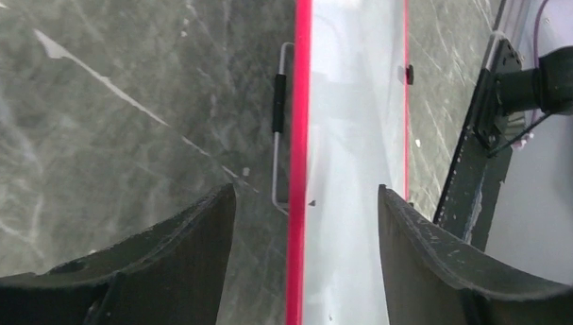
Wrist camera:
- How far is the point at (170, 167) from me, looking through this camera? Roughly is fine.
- The point at (170, 167) sits 0.32 m from the camera.
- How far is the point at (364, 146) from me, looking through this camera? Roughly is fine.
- The point at (364, 146) sits 0.25 m from the camera.
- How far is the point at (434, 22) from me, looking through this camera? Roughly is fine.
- The point at (434, 22) sits 0.53 m from the camera.
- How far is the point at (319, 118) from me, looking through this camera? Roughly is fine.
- The point at (319, 118) sits 0.18 m from the camera.
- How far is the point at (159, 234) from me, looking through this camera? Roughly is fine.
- The point at (159, 234) sits 0.10 m from the camera.
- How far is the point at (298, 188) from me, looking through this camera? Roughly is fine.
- The point at (298, 188) sits 0.17 m from the camera.
